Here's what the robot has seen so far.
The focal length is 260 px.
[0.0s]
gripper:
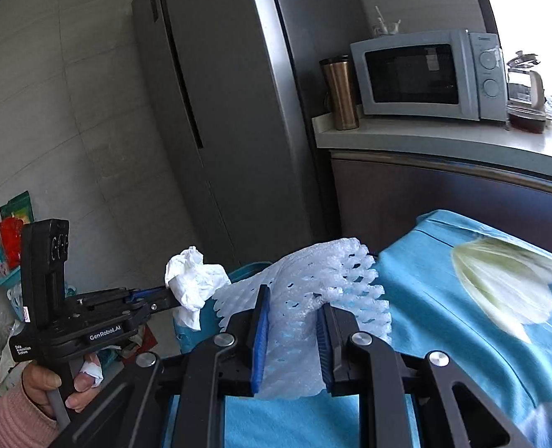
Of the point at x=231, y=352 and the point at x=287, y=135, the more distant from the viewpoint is the point at x=287, y=135.
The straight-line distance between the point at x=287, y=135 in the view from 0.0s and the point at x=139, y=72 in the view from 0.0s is 110.1 cm.
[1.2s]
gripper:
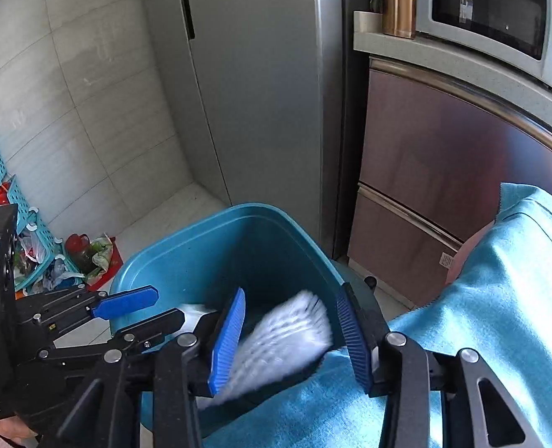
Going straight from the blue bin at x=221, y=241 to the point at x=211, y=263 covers 3.4 cm.
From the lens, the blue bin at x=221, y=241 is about 27.9 cm away.
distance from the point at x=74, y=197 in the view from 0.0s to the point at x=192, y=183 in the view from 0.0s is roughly 66.2 cm
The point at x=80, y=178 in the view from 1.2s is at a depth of 95.9 cm.
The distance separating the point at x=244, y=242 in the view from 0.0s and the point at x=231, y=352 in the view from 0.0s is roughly 104.8 cm.
